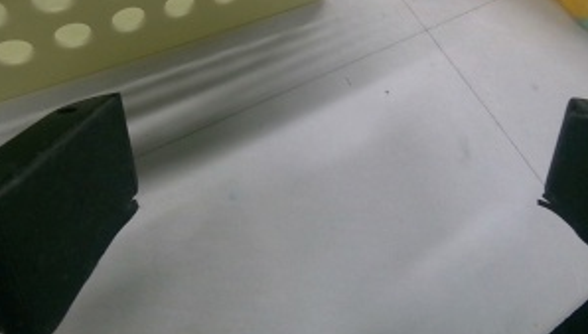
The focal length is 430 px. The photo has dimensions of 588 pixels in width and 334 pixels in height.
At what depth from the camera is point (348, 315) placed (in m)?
0.124

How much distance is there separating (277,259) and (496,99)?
0.102 metres

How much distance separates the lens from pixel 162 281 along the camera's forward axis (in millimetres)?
120

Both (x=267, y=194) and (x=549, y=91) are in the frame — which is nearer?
(x=267, y=194)

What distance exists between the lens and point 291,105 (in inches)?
5.72

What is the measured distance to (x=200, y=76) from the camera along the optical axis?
0.473 ft

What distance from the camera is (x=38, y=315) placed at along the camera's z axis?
0.215 feet

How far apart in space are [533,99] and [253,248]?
0.398ft

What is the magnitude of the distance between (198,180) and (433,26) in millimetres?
110

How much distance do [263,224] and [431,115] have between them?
0.236ft

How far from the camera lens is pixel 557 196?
8.3cm

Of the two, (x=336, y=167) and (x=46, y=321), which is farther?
(x=336, y=167)

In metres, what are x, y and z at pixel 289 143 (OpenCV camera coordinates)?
(-0.001, -0.008, 0.140)

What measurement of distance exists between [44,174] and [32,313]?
20 mm

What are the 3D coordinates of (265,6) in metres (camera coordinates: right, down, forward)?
(-0.010, -0.056, 0.149)

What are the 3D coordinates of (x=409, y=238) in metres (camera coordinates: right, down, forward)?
(0.036, 0.022, 0.134)

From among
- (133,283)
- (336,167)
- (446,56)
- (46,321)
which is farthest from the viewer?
(446,56)

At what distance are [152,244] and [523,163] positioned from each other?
0.127 m

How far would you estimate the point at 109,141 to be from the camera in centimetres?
8.1

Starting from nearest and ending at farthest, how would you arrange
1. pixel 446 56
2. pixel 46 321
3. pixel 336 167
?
pixel 46 321 → pixel 336 167 → pixel 446 56

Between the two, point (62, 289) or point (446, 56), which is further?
point (446, 56)

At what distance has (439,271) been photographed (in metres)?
0.132

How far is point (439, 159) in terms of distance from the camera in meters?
0.146
